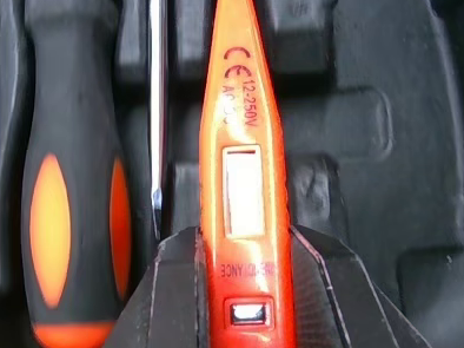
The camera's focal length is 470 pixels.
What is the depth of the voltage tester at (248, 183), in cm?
9.5
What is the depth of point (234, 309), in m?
0.086
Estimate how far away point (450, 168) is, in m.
0.119
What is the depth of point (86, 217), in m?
0.105
